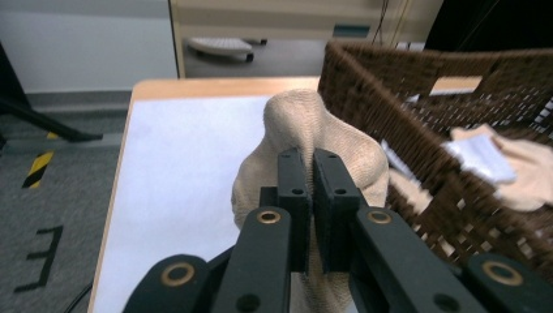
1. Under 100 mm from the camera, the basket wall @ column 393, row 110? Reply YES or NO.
NO
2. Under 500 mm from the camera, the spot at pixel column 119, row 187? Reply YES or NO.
YES
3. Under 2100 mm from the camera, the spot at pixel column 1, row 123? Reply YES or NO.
YES
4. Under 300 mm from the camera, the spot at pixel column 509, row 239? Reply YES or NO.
YES
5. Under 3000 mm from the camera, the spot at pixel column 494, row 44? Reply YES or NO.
YES
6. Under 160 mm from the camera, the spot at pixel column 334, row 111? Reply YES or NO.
NO
